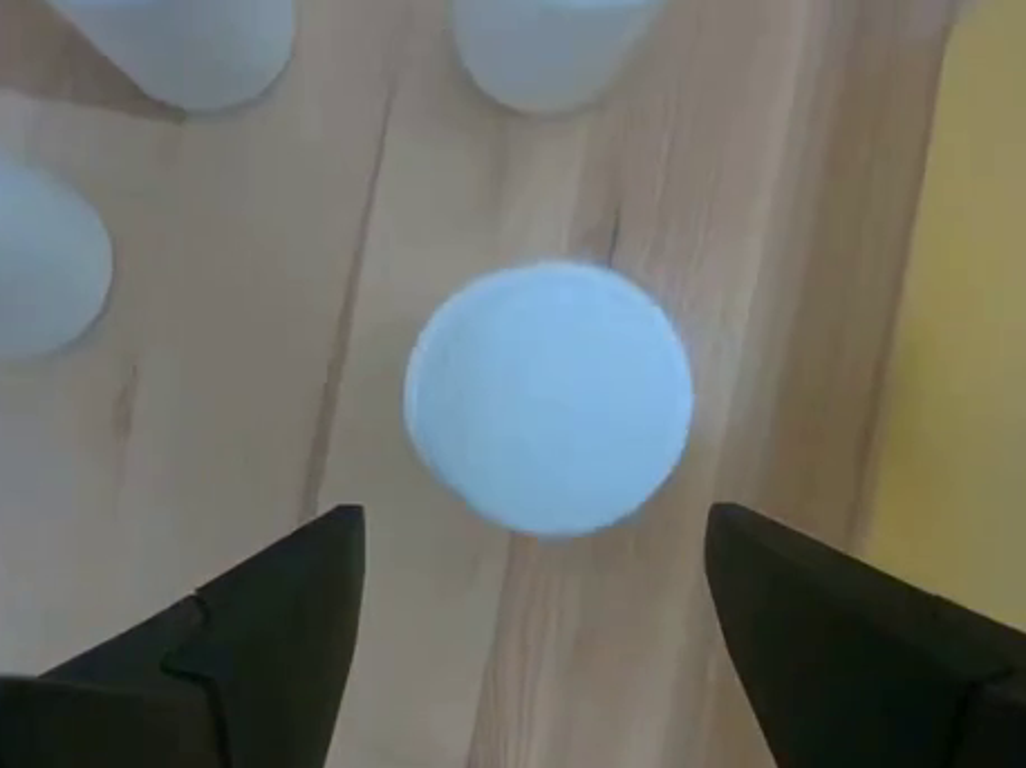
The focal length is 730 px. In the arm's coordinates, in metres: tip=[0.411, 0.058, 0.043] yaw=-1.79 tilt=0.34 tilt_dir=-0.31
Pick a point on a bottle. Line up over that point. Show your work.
Bottle: pixel (200, 52)
Spot straight below the gripper: (540, 530)
Error right in the image ≈ -0.058 m
Error up in the image ≈ 0.082 m
Image right, in the arm's axes = (cos(yaw), sin(yaw)) = (cos(-1.79), sin(-1.79)) = (-0.217, -0.976)
Image up, in the arm's axes = (-sin(yaw), cos(yaw)) = (0.976, -0.217)
Move = error right × image right + error up × image up = -0.058 × (-0.217, -0.976) + 0.082 × (0.976, -0.217) = (0.093, 0.039) m
Target = tip + move = (0.411, 0.058) + (0.093, 0.039) = (0.504, 0.097) m
Distance to move = √(0.093² + 0.039²) = 0.101 m
Already lined up (within 0.02 m)? 0.101 ≥ 0.02, so no
